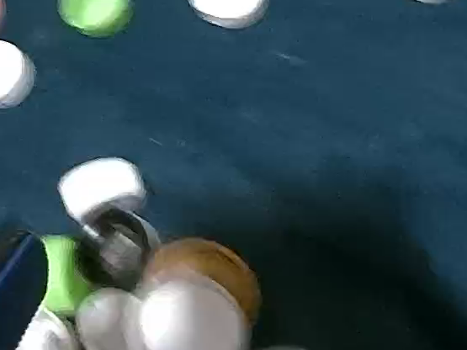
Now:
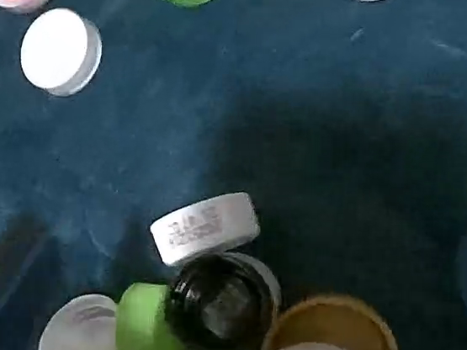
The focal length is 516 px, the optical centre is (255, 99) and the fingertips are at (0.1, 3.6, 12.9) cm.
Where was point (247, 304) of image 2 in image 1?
[138, 256]
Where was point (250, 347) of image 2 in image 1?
[140, 288]
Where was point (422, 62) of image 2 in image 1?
[271, 70]
